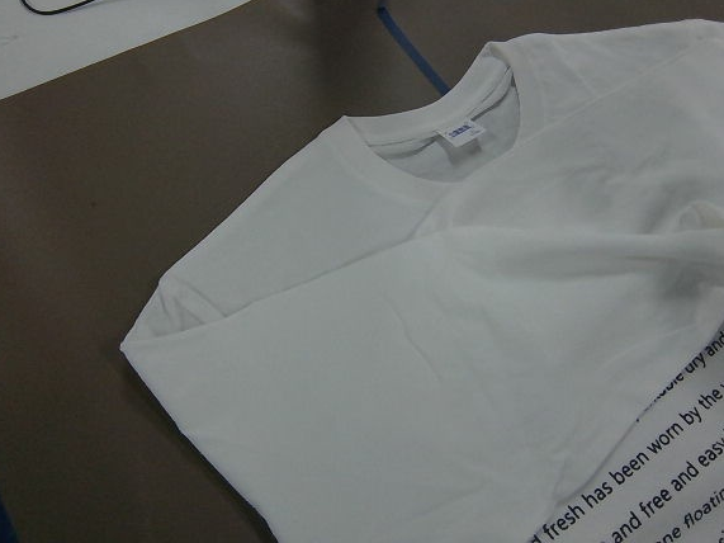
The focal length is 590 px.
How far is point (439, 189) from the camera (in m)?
0.44
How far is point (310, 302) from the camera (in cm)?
39.0
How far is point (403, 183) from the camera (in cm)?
43.8
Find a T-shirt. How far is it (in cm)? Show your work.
Location: (415, 340)
Edge pixels: (359, 118), (634, 417)
Size in the image = √((634 − 359)² + (417 − 118)²) = 406 px
Actual size ≈ 28.6 cm
Depth = focal length × actual size ÷ size in the image = 590 × 28.6 ÷ 406 = 41.6 cm
